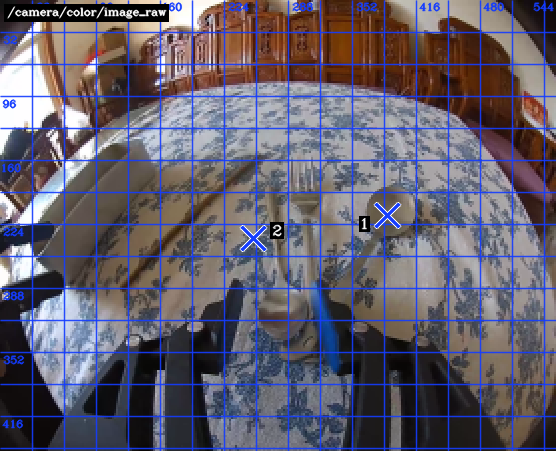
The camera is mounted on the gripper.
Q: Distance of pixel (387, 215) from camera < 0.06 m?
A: No.
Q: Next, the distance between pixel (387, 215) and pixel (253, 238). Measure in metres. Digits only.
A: 0.110
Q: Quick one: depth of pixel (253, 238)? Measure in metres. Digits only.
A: 0.167
